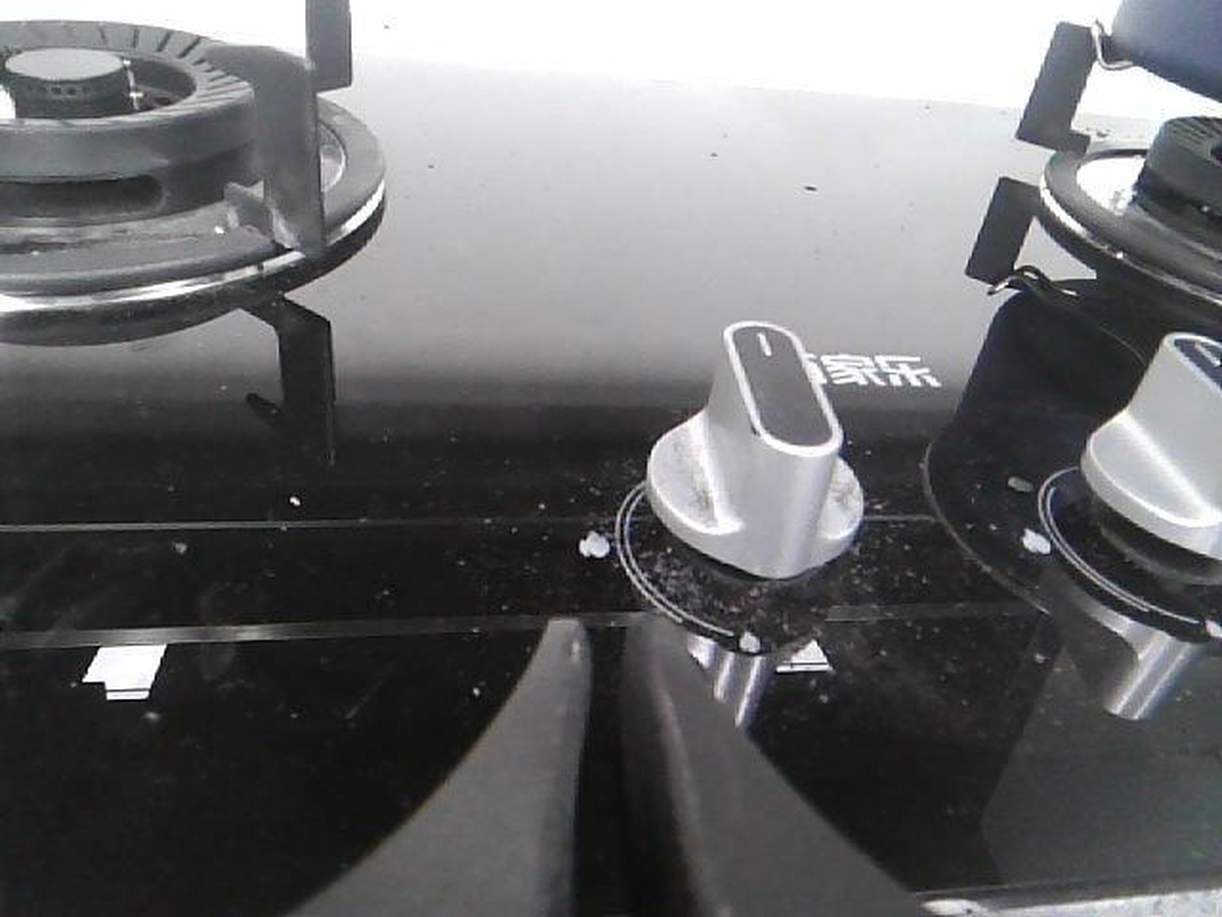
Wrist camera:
- width of the silver knob (cm): 3.8
